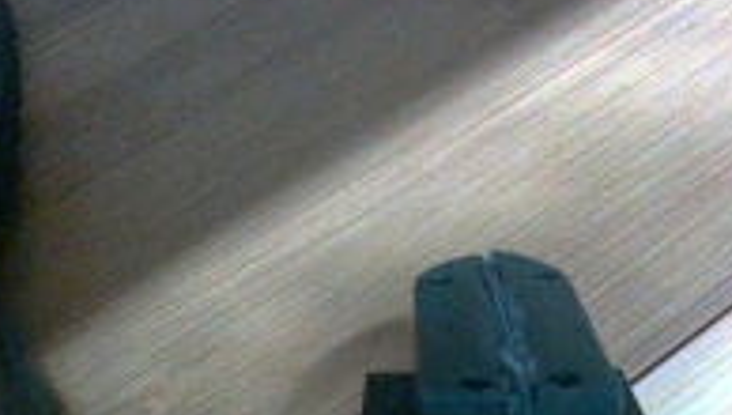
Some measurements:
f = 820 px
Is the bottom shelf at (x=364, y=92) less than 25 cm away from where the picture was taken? yes
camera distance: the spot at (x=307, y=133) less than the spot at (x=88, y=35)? yes
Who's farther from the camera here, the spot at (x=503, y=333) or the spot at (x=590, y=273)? Looks like the spot at (x=590, y=273).
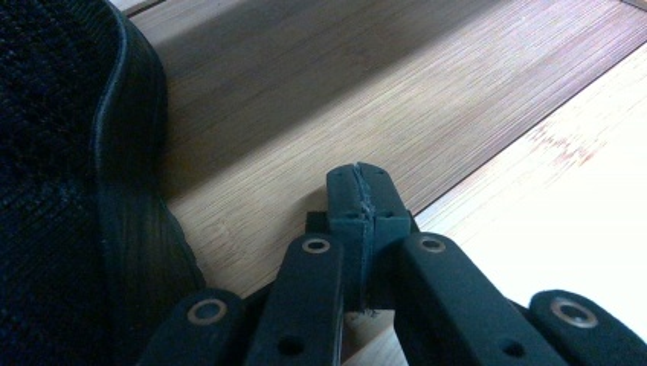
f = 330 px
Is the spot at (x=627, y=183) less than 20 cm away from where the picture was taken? yes
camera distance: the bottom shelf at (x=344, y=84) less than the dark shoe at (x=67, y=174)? no
